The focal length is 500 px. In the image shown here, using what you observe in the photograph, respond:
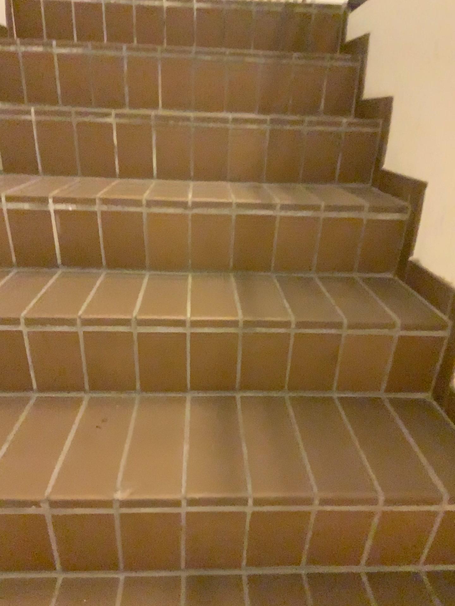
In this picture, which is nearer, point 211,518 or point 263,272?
point 211,518

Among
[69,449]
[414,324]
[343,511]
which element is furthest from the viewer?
[414,324]

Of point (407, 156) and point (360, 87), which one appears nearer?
point (407, 156)

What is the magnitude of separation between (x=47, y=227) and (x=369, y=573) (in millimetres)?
974

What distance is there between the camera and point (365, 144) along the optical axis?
54.9 inches

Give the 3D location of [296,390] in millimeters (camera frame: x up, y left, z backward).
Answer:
(-202, -149, -1069)

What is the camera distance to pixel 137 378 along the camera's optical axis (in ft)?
3.38

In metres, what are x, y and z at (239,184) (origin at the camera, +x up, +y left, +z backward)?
(0.29, -0.03, -1.29)

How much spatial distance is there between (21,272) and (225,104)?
0.83 meters

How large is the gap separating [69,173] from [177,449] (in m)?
0.86

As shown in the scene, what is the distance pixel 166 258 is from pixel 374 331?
1.71 feet

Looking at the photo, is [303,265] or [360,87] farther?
[360,87]

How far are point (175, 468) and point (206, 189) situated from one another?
2.19 feet

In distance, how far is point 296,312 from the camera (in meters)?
1.01

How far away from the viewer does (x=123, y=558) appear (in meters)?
0.83

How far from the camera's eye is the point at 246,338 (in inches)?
39.4

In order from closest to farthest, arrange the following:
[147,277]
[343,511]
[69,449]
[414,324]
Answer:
[343,511] → [69,449] → [414,324] → [147,277]

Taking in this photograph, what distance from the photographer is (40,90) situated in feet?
5.13

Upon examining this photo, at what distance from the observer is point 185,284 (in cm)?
115

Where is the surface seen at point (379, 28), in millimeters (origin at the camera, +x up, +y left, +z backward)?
(781, -444, -1455)

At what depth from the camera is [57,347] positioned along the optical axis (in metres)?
1.00

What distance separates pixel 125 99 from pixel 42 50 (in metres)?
0.29

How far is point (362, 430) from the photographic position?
37.7 inches
